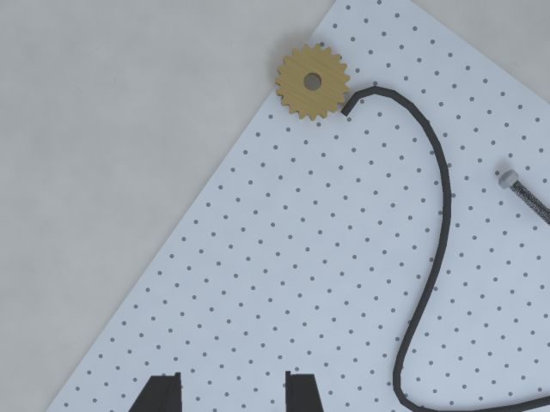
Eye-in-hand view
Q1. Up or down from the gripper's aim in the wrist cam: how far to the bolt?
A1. 1.5cm up

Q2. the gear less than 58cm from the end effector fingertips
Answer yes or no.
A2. yes

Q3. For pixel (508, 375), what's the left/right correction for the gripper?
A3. 17.7cm to the right

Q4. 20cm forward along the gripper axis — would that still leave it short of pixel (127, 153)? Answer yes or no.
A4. yes

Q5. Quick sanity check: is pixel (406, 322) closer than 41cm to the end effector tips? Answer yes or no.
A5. yes

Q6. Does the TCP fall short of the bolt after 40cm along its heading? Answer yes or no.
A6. no

